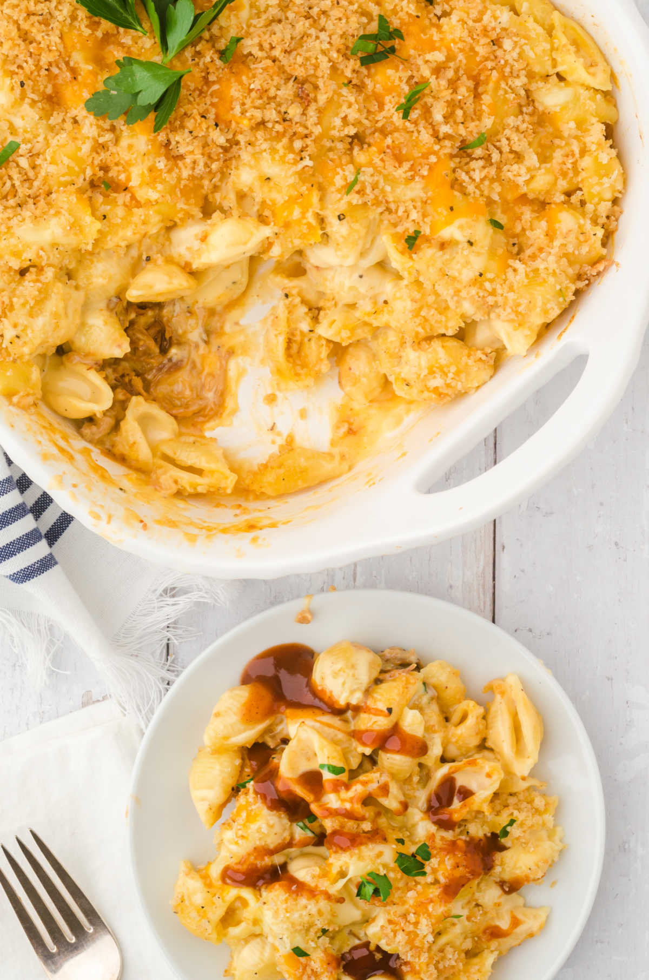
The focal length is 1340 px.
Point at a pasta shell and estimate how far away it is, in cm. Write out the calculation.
Position in the image: (514, 726)
Edges: (507, 674), (523, 775)
Apparent size = √((523 − 507)² + (775 − 674)²) = 102 px
Physical size ≈ 3.7 cm
Depth = focal length × physical size / apparent size = 1340 × 3.7 / 102 = 48.6 cm
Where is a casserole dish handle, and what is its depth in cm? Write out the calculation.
Position in the image: (523, 459)
Edges: (395, 542), (640, 340)
Apparent size = √((640 − 395)² + (542 − 340)²) = 318 px
Physical size ≈ 10.1 cm
Depth = focal length × physical size / apparent size = 1340 × 10.1 / 318 = 42.6 cm
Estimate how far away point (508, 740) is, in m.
0.487
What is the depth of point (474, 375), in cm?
45.5
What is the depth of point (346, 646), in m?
0.489
